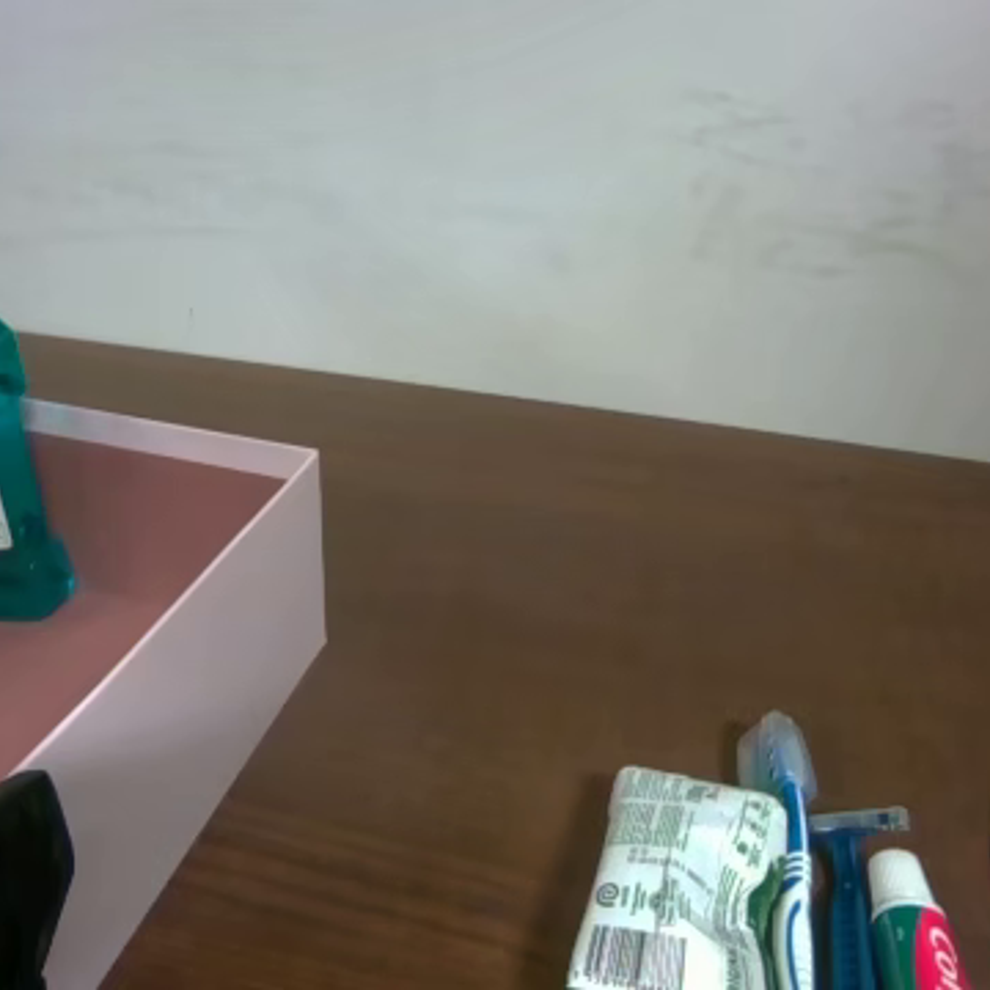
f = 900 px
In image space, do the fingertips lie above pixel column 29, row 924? Yes.
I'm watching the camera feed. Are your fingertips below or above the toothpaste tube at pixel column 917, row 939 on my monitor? Above.
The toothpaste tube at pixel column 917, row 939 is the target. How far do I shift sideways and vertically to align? Right: 12.0 cm, down: 15.0 cm.
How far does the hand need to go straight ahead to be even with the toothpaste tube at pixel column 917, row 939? 10.6 cm.
